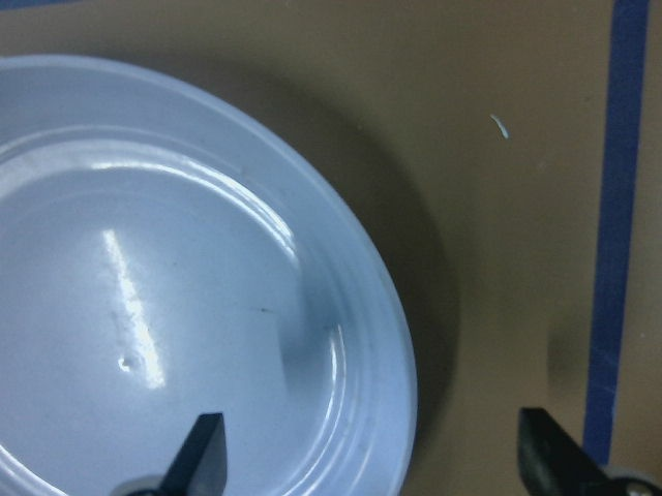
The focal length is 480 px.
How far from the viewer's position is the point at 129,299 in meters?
0.17

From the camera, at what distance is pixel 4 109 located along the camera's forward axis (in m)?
0.14

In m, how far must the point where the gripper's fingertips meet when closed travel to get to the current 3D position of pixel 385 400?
0.009

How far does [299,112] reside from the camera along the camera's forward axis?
0.15 m

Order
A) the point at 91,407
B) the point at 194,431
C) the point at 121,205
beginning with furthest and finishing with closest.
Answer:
the point at 91,407 > the point at 121,205 > the point at 194,431

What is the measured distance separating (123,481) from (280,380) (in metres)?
0.08

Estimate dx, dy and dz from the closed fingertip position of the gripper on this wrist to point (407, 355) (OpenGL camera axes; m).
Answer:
(0.012, 0.024, 0.008)

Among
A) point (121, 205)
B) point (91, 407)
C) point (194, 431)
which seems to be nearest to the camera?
point (194, 431)

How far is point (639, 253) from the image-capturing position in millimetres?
150

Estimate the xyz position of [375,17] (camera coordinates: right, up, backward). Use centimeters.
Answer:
(1.2, 6.7, -13.9)

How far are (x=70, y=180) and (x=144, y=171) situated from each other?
25mm

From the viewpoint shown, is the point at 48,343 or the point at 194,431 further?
the point at 48,343

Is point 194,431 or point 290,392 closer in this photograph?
point 194,431

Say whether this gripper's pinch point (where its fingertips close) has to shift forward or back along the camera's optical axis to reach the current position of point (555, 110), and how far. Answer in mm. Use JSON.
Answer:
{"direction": "back", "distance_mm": 19}

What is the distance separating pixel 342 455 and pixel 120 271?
0.10 meters

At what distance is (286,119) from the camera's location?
0.486 ft

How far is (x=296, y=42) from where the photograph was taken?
14.2cm

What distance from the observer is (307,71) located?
144 mm

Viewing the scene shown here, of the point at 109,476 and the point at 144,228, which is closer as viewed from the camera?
the point at 144,228

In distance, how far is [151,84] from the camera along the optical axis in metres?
0.14

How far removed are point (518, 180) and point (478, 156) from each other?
15mm

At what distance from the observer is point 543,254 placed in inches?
6.01

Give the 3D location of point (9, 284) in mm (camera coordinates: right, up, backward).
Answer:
(-112, -13, -166)

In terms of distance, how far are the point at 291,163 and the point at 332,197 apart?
0.02 m

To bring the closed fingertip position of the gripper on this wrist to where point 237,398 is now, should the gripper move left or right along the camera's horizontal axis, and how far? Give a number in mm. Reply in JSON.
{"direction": "left", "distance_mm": 46}

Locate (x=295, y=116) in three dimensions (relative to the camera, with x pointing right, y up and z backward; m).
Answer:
(-0.012, 0.041, -0.148)

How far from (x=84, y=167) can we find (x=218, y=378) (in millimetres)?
83
